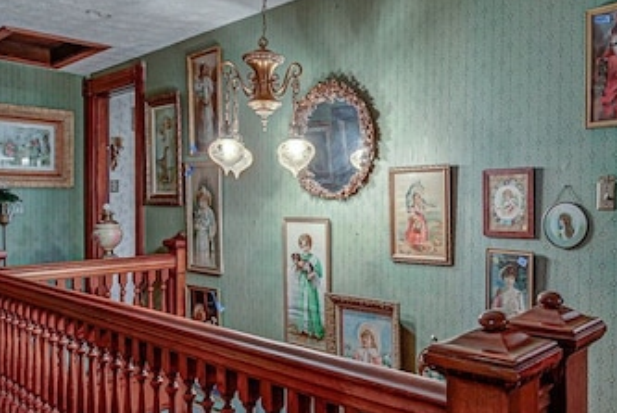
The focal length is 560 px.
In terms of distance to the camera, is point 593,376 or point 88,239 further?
point 88,239

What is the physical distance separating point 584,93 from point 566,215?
54 cm

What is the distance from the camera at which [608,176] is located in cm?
222

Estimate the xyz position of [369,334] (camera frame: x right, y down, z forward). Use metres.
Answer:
(0.38, 0.77, 3.34)

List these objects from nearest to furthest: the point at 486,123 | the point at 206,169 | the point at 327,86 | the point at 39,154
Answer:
the point at 486,123 → the point at 327,86 → the point at 206,169 → the point at 39,154

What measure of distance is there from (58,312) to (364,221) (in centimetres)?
170

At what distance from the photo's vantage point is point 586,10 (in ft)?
7.54

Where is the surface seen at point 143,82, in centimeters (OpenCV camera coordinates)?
(-143, -111, 536)

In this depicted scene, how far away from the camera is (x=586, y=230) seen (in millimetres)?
2313

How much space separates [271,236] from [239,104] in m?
1.04

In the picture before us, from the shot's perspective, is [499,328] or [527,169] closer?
[499,328]

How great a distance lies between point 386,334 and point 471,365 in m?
2.36

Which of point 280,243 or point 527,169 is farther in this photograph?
point 280,243

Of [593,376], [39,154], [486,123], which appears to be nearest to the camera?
[593,376]

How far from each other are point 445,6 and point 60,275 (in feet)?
8.91

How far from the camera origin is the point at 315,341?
3.72 m

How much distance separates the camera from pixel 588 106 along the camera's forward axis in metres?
2.28

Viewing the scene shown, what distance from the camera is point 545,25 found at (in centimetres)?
247

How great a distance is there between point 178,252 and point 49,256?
2.03 meters

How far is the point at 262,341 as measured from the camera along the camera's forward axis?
4.96 ft

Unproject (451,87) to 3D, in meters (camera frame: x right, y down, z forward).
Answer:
(0.77, -0.63, 2.92)

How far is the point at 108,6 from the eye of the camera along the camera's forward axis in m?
4.08

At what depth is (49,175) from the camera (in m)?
5.85
